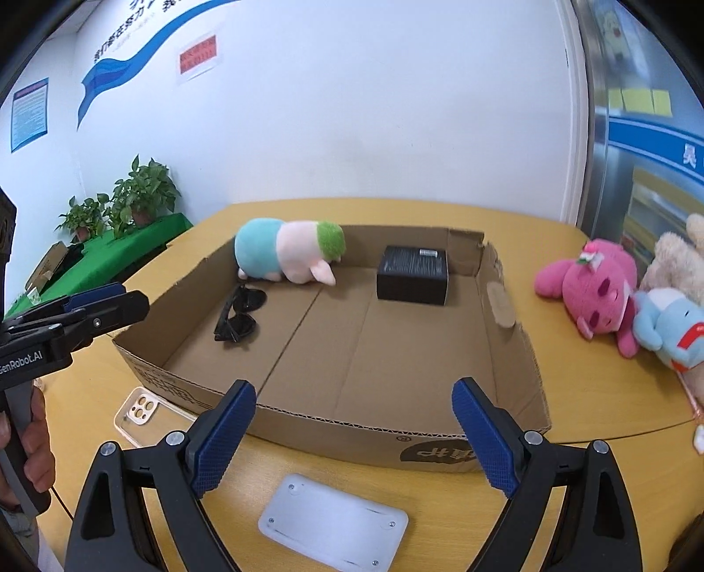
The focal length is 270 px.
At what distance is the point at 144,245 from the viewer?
0.935 meters

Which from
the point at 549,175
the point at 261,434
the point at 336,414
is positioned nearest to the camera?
the point at 261,434

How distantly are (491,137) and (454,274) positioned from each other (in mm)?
570

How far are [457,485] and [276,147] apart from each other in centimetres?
104.2

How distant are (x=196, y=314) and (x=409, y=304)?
32.4 cm

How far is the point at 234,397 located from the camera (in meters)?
0.090

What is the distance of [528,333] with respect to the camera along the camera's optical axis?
12.68 inches

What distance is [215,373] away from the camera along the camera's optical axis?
0.299 metres

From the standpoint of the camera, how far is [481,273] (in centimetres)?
40.6

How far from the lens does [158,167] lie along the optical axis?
0.905m

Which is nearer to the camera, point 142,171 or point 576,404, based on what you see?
point 576,404

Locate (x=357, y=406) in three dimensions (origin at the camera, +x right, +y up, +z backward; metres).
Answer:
(0.005, -0.101, -0.257)

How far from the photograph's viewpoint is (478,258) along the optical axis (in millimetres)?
410

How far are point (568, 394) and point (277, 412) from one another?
1.037 ft

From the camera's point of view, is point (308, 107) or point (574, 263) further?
point (308, 107)

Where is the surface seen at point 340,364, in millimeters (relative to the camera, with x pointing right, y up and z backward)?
(-14, -67, -303)

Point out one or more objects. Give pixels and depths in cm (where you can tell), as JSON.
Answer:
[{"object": "light blue plush", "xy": [669, 326]}, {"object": "black box", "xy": [414, 275], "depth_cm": 35.6}, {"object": "white rectangular plate", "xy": [332, 526], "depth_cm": 14.9}, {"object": "clear phone case", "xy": [141, 414]}, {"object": "blue-pink-green plush", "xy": [288, 253], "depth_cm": 39.1}, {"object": "pink plush", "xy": [594, 291]}]

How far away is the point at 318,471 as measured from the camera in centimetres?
20.8
